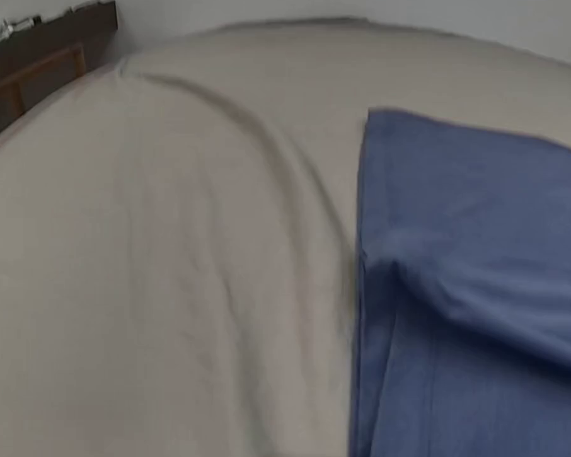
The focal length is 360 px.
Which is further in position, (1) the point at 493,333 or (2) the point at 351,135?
(2) the point at 351,135

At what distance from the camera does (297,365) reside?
13.7cm

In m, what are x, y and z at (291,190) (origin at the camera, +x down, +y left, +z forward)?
(-0.025, -0.003, 0.241)

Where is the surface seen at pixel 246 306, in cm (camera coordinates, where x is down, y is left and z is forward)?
(3.5, 1.9, 16.7)

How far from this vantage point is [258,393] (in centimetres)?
13.0

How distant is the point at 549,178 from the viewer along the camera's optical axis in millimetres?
240

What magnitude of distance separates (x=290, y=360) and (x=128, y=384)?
0.075 metres

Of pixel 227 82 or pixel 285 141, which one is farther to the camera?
pixel 227 82

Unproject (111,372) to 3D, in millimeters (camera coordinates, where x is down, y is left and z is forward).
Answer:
(59, 85, 150)

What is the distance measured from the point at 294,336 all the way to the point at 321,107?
0.959ft

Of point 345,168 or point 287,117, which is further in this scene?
point 287,117

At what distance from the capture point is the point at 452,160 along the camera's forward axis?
0.849 feet

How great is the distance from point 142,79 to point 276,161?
0.545 metres

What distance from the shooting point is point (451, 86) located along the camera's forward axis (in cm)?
46.6

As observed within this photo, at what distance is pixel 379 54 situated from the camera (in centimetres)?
66.2

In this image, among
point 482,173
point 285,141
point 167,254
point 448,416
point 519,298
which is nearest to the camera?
point 448,416

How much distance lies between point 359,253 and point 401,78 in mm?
408

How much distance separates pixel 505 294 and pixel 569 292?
0.039 metres

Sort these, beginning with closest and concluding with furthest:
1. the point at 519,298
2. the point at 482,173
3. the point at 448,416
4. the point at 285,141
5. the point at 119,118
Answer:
1. the point at 448,416
2. the point at 519,298
3. the point at 482,173
4. the point at 285,141
5. the point at 119,118

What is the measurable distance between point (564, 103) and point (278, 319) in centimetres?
60.5

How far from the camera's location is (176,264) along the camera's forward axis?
0.656 feet

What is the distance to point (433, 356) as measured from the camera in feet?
0.410

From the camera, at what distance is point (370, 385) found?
0.402 ft
